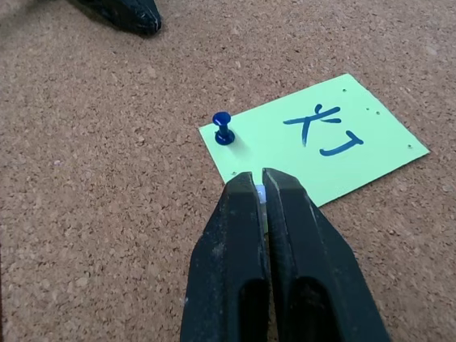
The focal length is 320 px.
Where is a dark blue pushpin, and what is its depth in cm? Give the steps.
Location: (225, 135)
Endpoints: (220, 111), (226, 144)
Size in pixels = √((226 - 220)² + (144 - 111)²) = 34 px
Actual size ≈ 1.3 cm
Depth = focal length × actual size / size in pixels = 320 × 1.3 / 34 = 12.2 cm
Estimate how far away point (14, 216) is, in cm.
11.0
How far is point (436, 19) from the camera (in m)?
0.17
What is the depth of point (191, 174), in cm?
11.8
